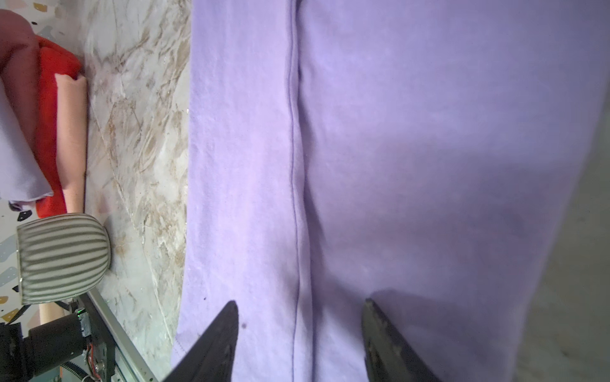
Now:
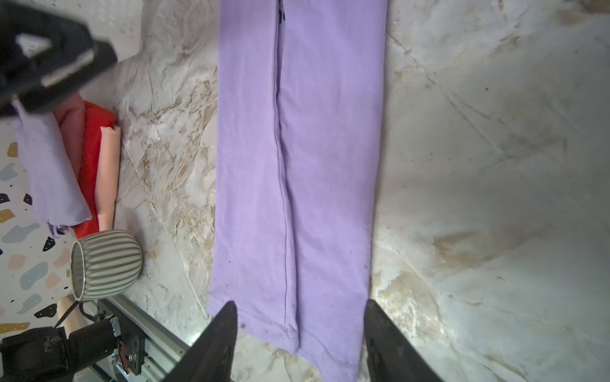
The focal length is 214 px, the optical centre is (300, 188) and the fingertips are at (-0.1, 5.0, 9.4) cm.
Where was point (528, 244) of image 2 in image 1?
out of view
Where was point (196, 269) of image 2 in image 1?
[166, 288]
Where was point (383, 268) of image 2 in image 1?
out of view
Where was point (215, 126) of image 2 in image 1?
[189, 76]
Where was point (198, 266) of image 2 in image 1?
[168, 285]
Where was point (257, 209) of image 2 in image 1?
[249, 230]
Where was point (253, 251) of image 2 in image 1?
[240, 291]
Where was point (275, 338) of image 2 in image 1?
out of view
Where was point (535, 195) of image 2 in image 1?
out of view
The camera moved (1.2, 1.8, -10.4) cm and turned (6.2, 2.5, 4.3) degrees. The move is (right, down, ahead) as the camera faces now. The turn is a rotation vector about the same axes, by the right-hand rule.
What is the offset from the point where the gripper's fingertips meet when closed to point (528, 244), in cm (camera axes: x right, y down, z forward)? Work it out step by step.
Match in image 1: out of view, so can't triangulate
Depth by eye ≈ 12.5 cm
Right of the camera ≈ 13.4 cm
Down from the camera ≈ 3.0 cm
Offset = (right, down, depth) - fingertips = (13.4, 3.0, 12.5) - (-0.1, 5.0, 9.4) = (13.5, -2.0, 3.1) cm
Between the fingers? no
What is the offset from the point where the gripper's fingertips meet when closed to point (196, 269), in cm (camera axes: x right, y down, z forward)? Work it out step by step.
Match in image 1: (166, 288)
Lens distortion: small
Corrected for the turn = (166, 288) rotated by (-6.2, -2.5, -4.3) degrees = (153, 333)
Parallax in y = 333 - 269 = 64 px
Pixels from centre = 333 - 188 = 145 px
Depth = (focal length · move down - pixels from centre · move ahead) / parallax = (214 · 1.8 - 145 · (-10.4)) / 64 = (385.2 - (-1508)) / 64 = 1893.2 / 64 = 29.6 cm
Right of the camera ≈ -14.4 cm
Down from the camera ≈ 10.4 cm
Offset = (right, down, depth) - fingertips = (-14.4, 10.4, 29.6) - (-0.1, 5.0, 9.4) = (-14.3, 5.4, 20.2) cm
Between the fingers? no
